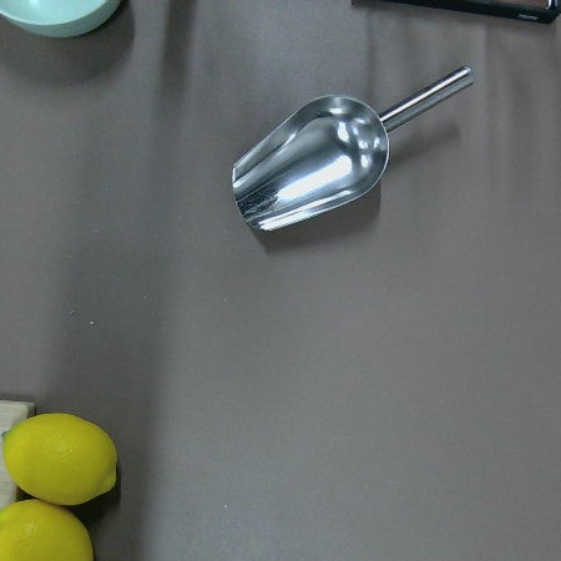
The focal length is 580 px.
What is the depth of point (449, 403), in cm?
52.9
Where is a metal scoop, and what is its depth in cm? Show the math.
Pixel: (326, 156)
Endpoints: (335, 96), (374, 185)
Size in pixels = sqrt((374 - 335)^2 + (185 - 96)^2) = 97 px
Actual size ≈ 8.7 cm
Depth = focal length * actual size / size in pixels = 580 * 8.7 / 97 = 52.0 cm
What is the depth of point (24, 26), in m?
0.497
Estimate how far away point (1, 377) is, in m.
0.496
